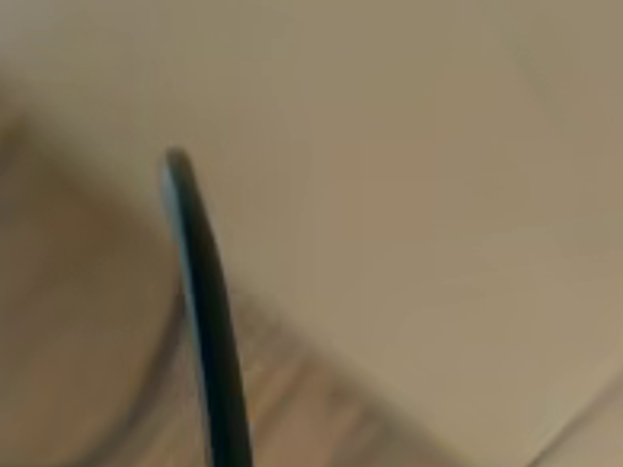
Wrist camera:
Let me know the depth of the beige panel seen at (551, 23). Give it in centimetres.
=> 32.3
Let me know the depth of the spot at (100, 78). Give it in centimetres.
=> 52.0
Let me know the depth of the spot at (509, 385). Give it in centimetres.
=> 46.2
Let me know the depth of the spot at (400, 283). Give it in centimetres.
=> 46.5
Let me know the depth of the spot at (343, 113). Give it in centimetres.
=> 41.6
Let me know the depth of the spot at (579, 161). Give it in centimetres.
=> 35.2
